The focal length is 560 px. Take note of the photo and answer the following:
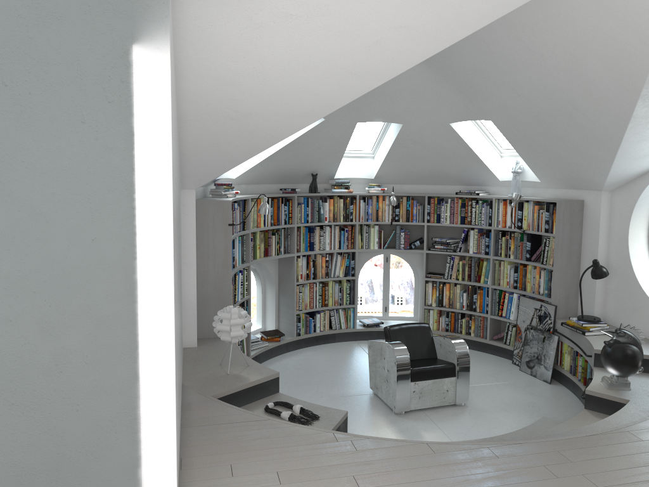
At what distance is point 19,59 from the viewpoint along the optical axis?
236cm

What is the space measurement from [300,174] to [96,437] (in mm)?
5106

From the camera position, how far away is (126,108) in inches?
97.7

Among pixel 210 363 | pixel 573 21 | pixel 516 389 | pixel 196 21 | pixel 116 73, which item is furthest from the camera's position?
pixel 516 389

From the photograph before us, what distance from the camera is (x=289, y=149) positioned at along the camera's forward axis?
6.56m

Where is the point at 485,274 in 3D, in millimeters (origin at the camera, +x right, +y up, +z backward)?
(2110, -623, -7350)

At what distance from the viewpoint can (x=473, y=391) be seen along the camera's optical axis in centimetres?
607

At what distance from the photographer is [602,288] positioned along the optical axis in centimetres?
627

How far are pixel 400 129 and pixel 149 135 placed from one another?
4711 mm

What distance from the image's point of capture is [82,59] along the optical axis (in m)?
2.42

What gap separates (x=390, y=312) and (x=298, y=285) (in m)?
27.3

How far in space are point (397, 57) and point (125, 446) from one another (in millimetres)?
2574

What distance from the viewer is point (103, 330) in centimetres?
255

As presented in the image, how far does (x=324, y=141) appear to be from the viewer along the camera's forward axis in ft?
22.2

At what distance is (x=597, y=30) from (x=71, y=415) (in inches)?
151

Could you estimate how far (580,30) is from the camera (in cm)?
382

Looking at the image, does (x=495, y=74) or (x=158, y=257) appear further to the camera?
(x=495, y=74)

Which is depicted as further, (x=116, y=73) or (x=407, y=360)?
(x=407, y=360)

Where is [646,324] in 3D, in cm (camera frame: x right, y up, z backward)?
(329, -100, -574)

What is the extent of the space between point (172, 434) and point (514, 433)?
320 centimetres

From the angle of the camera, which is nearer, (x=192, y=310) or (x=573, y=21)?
(x=573, y=21)

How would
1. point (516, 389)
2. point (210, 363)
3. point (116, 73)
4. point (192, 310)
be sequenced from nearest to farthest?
point (116, 73), point (210, 363), point (192, 310), point (516, 389)

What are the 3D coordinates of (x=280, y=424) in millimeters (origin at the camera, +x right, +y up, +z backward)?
(-290, -1300, -3693)
